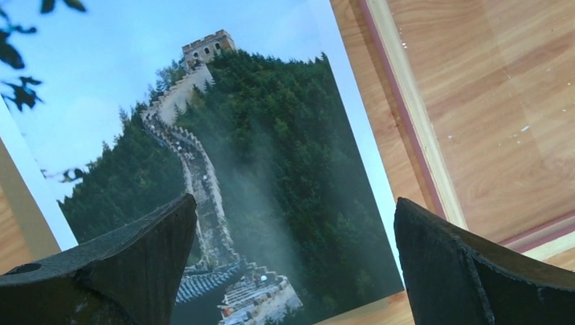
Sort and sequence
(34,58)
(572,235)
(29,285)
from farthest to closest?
1. (572,235)
2. (34,58)
3. (29,285)

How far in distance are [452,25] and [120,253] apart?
30.7cm

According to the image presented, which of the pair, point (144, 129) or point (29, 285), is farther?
point (144, 129)

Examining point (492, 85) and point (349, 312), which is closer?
point (492, 85)

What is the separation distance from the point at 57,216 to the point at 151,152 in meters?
0.104

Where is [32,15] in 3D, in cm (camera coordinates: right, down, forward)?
(-20.5, -11.8, 28.3)

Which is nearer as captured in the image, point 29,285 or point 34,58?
point 29,285

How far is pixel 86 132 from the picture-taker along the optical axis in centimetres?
29.9

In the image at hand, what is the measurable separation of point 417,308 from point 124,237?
9.9cm

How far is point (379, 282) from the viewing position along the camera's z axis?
0.327m

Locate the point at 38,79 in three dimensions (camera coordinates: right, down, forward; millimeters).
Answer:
(-207, -69, 291)

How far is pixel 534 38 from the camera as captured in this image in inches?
11.54

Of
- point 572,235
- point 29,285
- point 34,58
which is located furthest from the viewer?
point 572,235

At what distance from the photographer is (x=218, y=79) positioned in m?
0.293

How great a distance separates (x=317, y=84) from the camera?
0.967 ft

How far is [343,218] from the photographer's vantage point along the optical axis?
315mm

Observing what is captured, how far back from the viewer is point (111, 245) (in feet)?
0.300

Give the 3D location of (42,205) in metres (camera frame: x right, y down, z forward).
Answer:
(-0.216, 0.038, 0.309)

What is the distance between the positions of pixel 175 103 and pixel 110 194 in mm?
101

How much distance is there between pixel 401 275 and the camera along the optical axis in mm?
327

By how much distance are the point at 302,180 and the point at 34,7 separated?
25.9 cm

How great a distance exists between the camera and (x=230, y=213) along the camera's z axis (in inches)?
12.32

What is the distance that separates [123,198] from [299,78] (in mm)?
187
